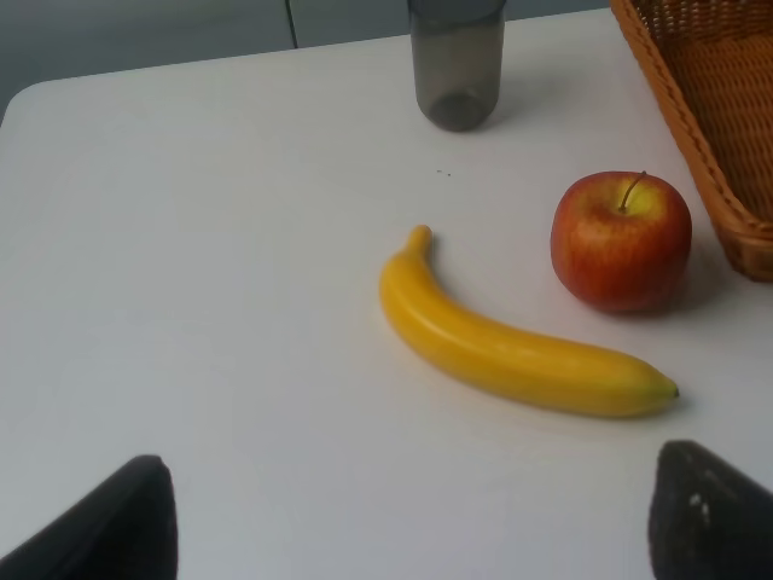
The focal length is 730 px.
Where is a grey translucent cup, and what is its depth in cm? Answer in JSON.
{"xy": [458, 63], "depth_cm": 52.2}
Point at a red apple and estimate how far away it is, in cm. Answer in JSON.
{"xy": [620, 239], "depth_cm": 40.5}
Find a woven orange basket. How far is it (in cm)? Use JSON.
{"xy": [713, 109], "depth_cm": 53.9}
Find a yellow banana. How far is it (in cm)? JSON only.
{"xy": [515, 344], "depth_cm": 40.5}
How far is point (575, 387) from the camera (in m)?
0.395
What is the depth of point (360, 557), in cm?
37.3
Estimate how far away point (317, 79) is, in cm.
62.7
